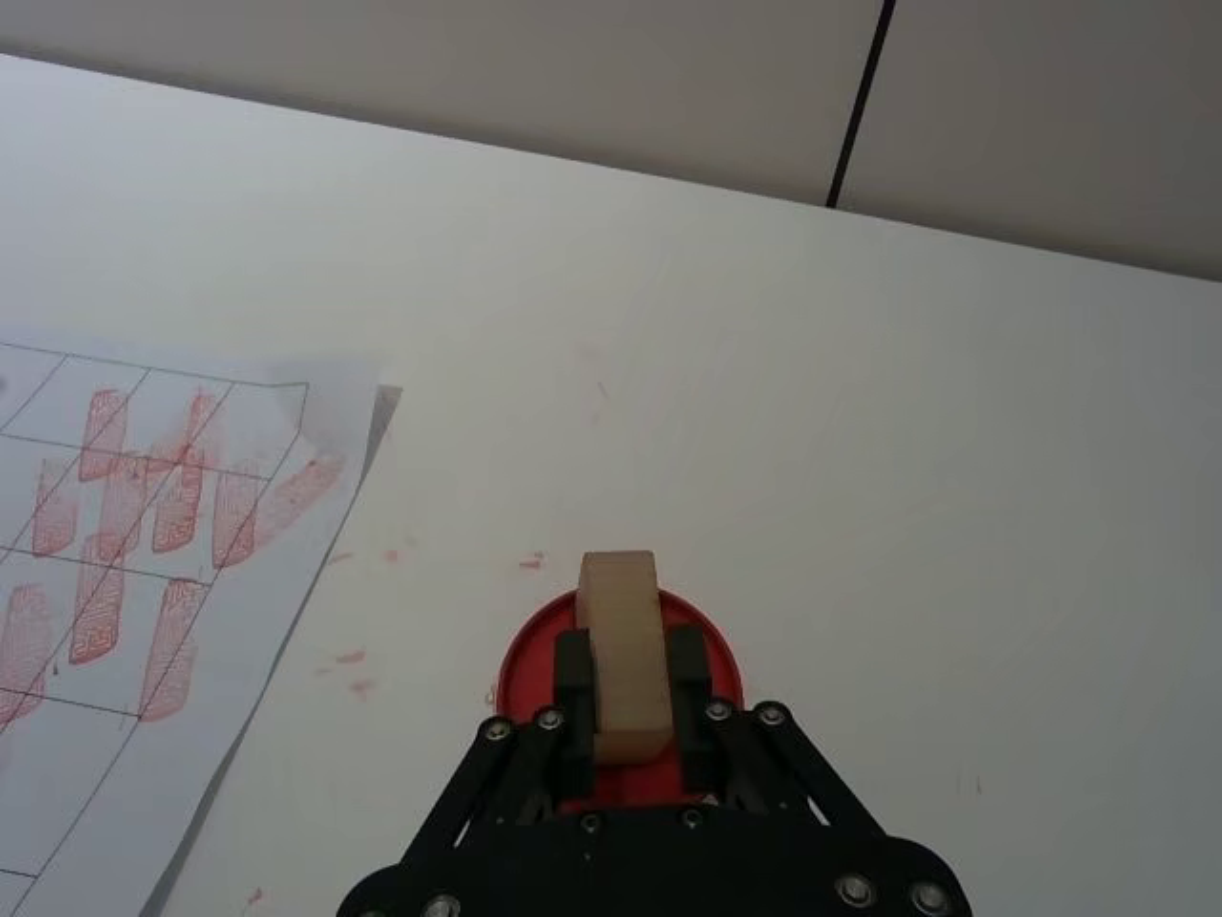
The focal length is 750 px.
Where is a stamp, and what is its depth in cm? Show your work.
Location: (621, 595)
Opposite edges: (594, 660), (664, 653)
Apparent span = sqrt((664 - 594)^2 + (660 - 653)^2) = 70 px
Physical span: about 1.6 cm
Distance = focal length * physical span / apparent span = 750 * 1.6 / 70 = 17.1 cm
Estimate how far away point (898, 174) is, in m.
0.358
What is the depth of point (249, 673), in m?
0.210
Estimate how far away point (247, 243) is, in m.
0.297
